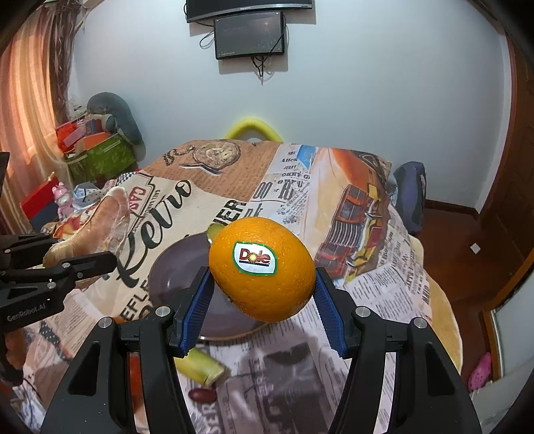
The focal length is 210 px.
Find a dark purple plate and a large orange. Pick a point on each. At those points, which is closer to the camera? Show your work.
Dark purple plate: pixel (175, 268), depth ≈ 27.8 cm
Large orange: pixel (260, 264), depth ≈ 8.4 cm
Compare the depths: 8.4 < 27.8
Closer: large orange
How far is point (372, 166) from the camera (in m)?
0.458
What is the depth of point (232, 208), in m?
0.408
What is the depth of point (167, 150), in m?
1.377
